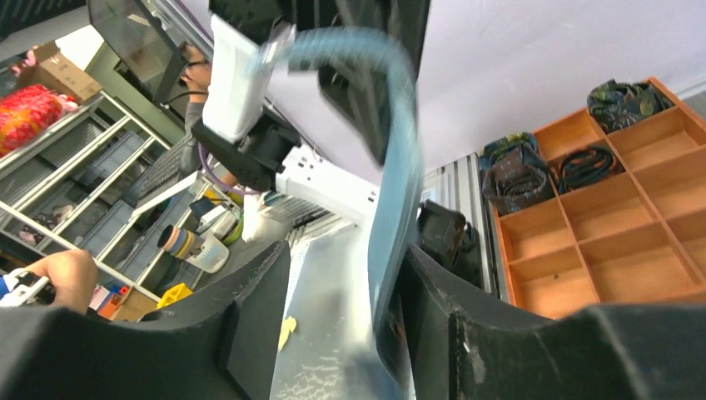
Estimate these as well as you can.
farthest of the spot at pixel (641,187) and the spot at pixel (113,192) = The spot at pixel (113,192).
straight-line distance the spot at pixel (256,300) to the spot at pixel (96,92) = 14.7 ft.
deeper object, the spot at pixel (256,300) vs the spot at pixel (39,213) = The spot at pixel (39,213).
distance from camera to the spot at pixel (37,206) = 10.5 ft.
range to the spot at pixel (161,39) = 1.8 ft.
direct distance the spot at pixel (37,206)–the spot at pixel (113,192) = 2.0 ft.
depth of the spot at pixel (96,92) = 11.9 ft.
